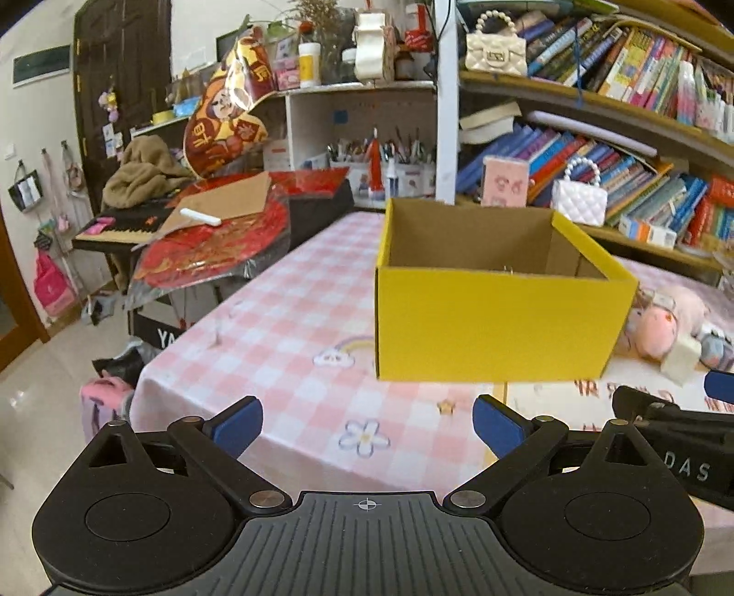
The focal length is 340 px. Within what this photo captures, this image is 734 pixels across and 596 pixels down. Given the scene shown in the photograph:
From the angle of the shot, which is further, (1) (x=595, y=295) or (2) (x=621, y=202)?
(2) (x=621, y=202)

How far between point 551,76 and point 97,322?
2471 mm

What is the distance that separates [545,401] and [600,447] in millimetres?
243

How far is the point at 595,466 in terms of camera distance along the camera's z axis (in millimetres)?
62

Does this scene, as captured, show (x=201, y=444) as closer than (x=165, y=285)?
Yes

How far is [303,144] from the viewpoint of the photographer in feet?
2.737

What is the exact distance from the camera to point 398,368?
1.008 feet

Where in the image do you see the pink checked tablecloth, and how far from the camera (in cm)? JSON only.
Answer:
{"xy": [275, 321], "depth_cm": 40.3}

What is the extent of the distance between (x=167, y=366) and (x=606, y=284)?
0.442 m

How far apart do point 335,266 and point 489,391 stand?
31.5 cm

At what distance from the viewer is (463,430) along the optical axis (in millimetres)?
266

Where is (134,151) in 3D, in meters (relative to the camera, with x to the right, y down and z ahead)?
(-0.824, -0.574, 0.891)

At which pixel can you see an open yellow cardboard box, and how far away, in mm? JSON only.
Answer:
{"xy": [495, 321], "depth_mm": 268}

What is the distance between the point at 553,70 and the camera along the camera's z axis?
49.7 cm

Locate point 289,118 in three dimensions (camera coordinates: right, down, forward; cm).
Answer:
(-20.5, -50.0, 75.8)

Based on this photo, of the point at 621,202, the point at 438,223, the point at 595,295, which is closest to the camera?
the point at 595,295

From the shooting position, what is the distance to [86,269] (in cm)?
170.1

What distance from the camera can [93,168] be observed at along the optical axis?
1.513m

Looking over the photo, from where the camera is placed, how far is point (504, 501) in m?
0.060
